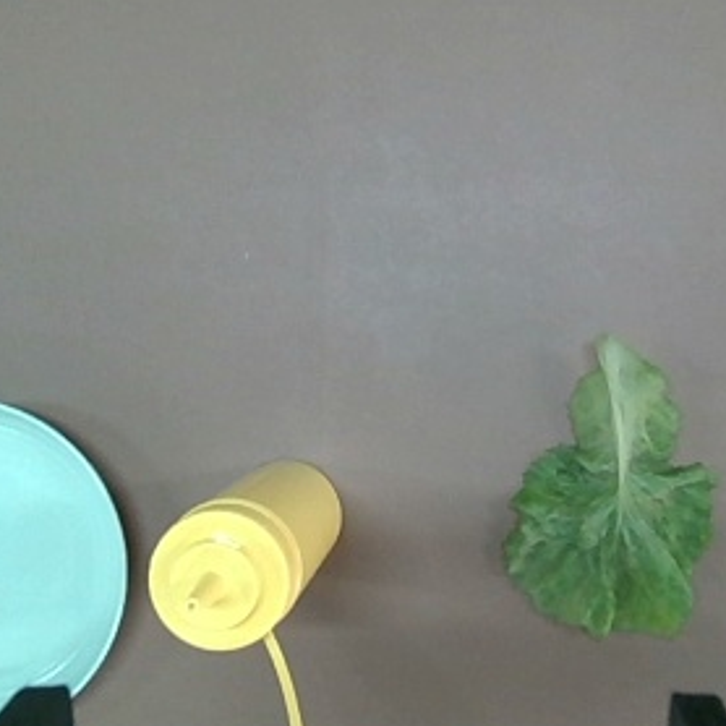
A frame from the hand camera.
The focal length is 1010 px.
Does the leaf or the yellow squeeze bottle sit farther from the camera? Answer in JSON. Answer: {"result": "leaf"}
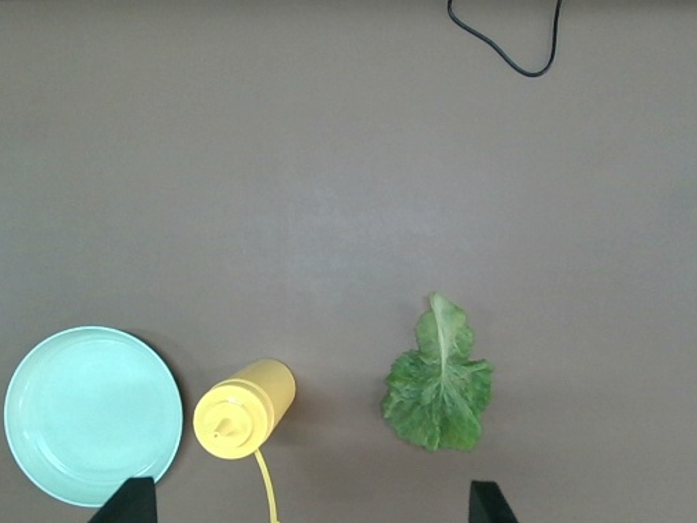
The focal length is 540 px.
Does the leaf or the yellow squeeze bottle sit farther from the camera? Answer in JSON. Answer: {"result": "leaf"}
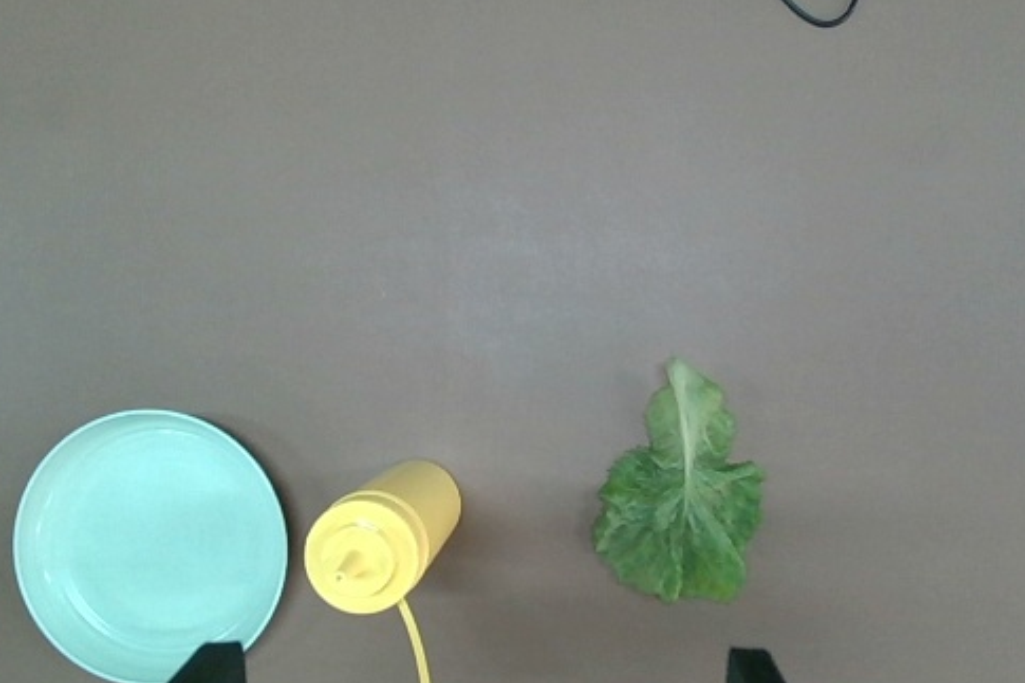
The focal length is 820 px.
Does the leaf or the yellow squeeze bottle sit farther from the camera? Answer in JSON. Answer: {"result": "leaf"}
